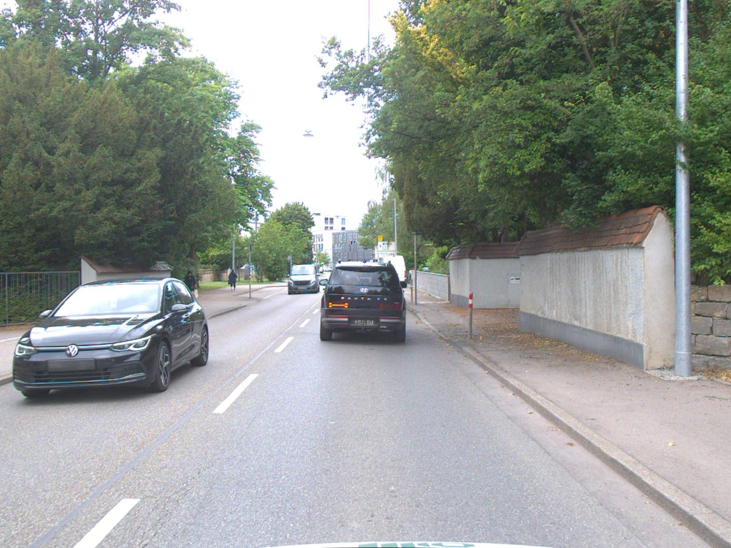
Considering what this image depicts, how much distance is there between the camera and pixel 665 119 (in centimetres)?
960

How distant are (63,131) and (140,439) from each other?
61.9 feet

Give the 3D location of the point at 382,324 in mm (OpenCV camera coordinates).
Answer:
(350, 1001, 15228)

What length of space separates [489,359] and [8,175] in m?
15.4

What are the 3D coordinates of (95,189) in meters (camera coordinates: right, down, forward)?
(-8.34, -2.50, 22.89)

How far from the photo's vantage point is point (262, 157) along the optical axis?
201 ft

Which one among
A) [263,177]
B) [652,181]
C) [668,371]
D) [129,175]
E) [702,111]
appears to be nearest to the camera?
[702,111]

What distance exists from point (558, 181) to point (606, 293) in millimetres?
2152

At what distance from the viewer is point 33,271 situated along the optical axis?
2306cm

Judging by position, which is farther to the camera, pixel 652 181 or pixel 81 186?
pixel 81 186

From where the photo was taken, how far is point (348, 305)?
15259mm

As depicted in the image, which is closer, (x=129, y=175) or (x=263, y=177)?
(x=129, y=175)

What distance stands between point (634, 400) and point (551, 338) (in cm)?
704

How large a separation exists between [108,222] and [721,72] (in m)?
18.2

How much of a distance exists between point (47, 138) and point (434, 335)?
1330cm

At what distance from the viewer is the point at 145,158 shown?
24.4 m

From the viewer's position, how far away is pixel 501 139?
1170 centimetres

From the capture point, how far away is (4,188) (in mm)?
21105

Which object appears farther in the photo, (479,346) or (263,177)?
(263,177)

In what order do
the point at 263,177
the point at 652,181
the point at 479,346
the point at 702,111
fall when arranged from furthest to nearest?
the point at 263,177 → the point at 479,346 → the point at 652,181 → the point at 702,111

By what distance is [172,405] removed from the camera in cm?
845

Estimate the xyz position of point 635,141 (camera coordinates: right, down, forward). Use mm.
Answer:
(3701, -1728, 10030)

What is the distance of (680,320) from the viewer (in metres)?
9.91
